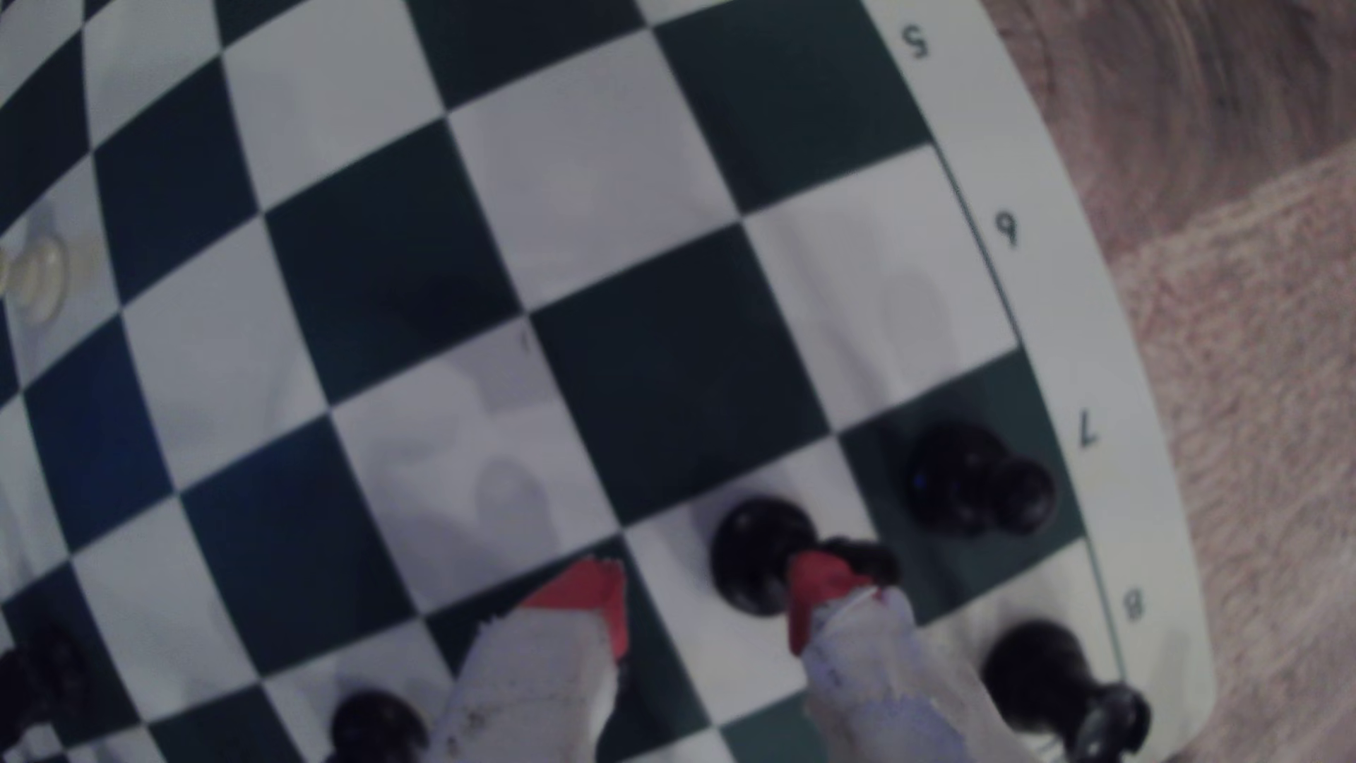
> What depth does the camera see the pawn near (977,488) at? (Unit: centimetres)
12.0
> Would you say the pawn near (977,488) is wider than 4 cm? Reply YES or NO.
NO
